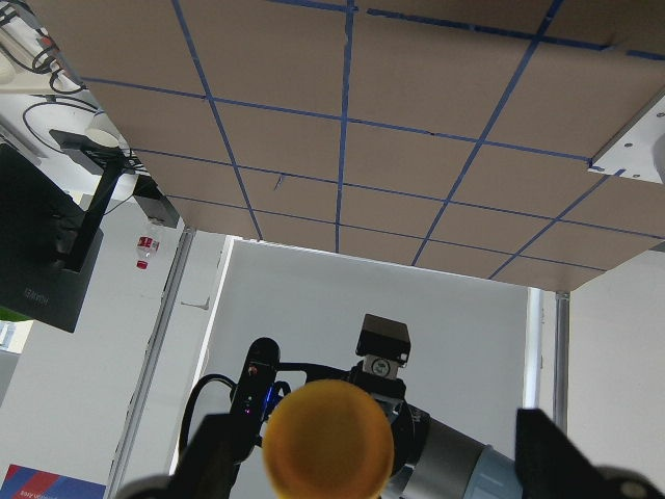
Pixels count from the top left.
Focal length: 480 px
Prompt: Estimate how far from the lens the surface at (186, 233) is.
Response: 1.49 m

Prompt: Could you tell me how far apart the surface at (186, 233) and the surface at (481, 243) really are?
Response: 0.87 m

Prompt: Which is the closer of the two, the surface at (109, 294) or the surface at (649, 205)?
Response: the surface at (649, 205)

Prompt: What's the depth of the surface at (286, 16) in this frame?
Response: 0.64 m

